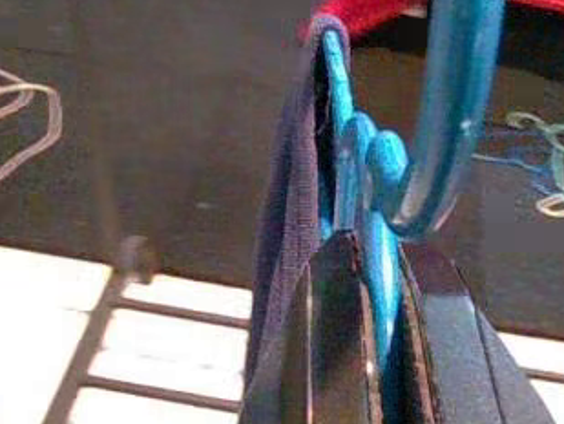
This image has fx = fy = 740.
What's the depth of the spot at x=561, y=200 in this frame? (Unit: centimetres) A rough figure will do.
That's 125 cm.
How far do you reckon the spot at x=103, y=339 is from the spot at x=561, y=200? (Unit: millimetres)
That's roughly 803 mm.
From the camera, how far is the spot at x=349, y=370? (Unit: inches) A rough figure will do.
It's about 3 in away.
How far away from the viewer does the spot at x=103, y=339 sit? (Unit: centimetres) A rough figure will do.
That's 88 cm.
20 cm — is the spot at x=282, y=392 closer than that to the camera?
yes
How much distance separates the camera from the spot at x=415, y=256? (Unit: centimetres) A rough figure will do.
The spot at x=415, y=256 sits about 9 cm away.
